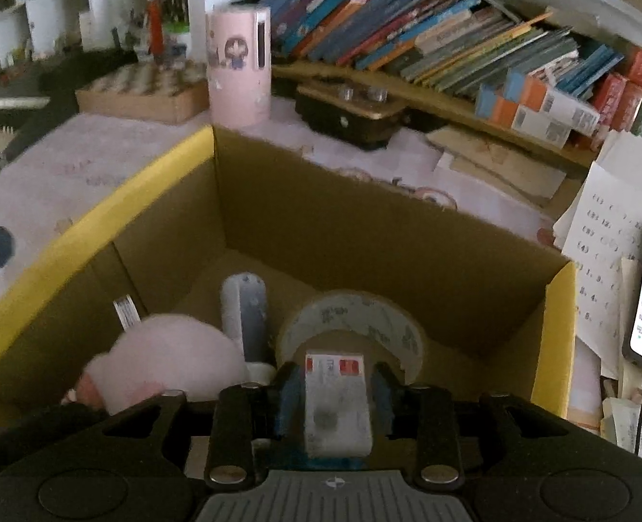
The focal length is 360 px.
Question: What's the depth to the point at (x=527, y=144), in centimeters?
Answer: 43cm

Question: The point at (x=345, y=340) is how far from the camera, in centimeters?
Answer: 24cm

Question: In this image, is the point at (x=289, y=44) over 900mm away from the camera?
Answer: no

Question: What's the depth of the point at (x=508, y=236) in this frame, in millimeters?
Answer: 164mm

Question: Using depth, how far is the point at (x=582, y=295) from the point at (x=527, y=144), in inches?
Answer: 10in

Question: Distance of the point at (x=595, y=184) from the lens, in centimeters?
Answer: 29cm

